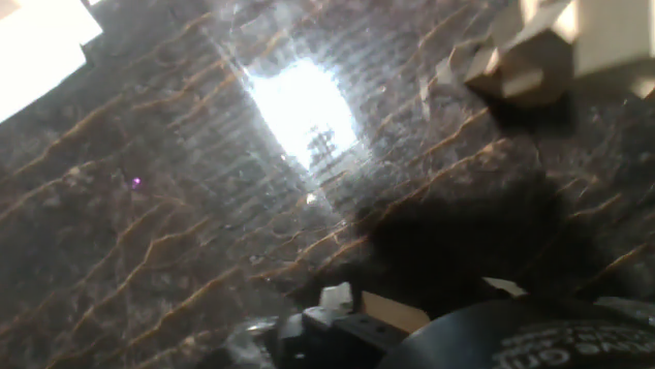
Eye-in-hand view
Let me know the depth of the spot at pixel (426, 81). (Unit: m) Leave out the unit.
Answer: 0.334
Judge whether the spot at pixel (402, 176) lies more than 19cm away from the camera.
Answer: yes
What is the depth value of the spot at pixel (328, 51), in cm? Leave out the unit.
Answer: 33.4
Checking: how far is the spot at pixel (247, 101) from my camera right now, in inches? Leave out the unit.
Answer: 13.2
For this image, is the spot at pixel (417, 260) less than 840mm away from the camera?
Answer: yes
